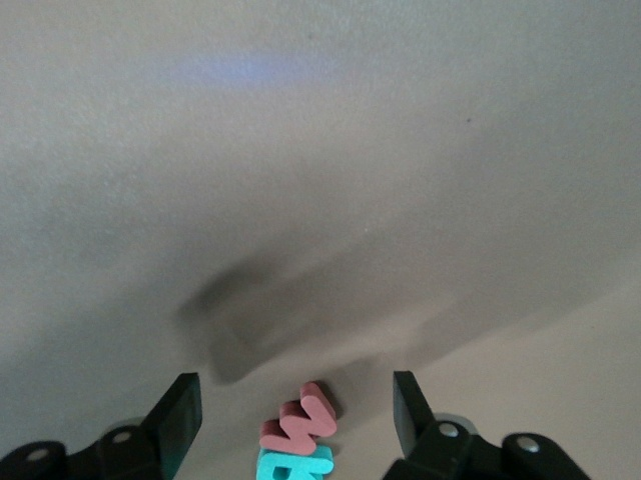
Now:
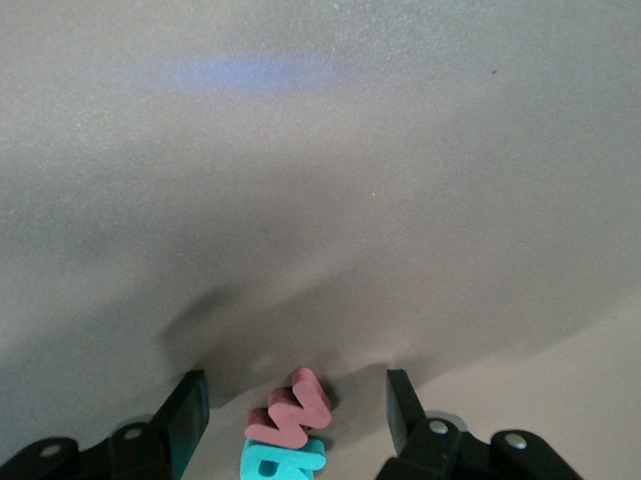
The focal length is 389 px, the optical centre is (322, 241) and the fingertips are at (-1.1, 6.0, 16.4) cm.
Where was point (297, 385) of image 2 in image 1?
[305, 399]
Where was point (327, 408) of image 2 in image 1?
[332, 419]
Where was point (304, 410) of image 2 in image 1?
[312, 421]
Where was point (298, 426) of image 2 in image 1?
[307, 435]
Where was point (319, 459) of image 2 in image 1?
[328, 464]
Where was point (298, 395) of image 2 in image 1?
[306, 408]
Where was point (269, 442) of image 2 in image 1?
[282, 450]
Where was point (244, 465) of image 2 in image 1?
[260, 471]
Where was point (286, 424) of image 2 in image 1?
[297, 434]
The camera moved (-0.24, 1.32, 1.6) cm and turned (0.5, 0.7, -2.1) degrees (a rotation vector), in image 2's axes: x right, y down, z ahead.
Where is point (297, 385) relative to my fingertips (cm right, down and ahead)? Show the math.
Same point in image 1: (305, 399)
Lens distortion: small
With the camera's turn undone = (305, 399) rotated by (-0.5, -0.7, 2.1) degrees = (294, 402)
Parallax in y = 402 - 385 = 17 px
Pixels from centre = 402 - 241 = 161 px
Depth = (focal length * move down - pixels from centre * move ahead) / parallax = (389 * 1.32 - 161 * 1.6) / 17 = (513.48 - 257.6) / 17 = 255.88 / 17 = 15.1 cm
Right of the camera = (x - centre x) * depth / focal length = (297 - 322) * 15.1 / 389 = -1.0 cm
Down from the camera = (y - centre y) * depth / focal length = (385 - 241) * 15.1 / 389 = 5.6 cm
From the fingertips = (right, down, depth) - fingertips = (-1.0, 5.6, 15.1) - (-1.1, 6.0, 16.4) = (0.1, -0.4, -1.3) cm
If I closed now, would that point be between the fingertips? yes
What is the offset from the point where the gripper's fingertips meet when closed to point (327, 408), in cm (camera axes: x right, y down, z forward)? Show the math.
Same point in image 1: (332, 419)
Lens distortion: small
With the camera's turn undone = (332, 419) rotated by (-0.5, -0.7, 2.1) degrees = (321, 423)
Parallax in y = 423 - 408 = 15 px
Pixels from centre = 423 - 241 = 182 px
Depth = (focal length * move down - pixels from centre * move ahead) / parallax = (389 * 1.32 - 182 * 1.6) / 15 = (513.48 - 291.2) / 15 = 222.28 / 15 = 14.8 cm
Right of the camera = (x - centre x) * depth / focal length = (327 - 322) * 14.8 / 389 = 0.2 cm
Down from the camera = (y - centre y) * depth / focal length = (408 - 241) * 14.8 / 389 = 6.4 cm
From the fingertips = (right, down, depth) - fingertips = (0.2, 6.4, 14.8) - (-1.1, 6.0, 16.4) = (1.3, 0.4, -1.6) cm
If I closed now, would that point be between the fingertips? yes
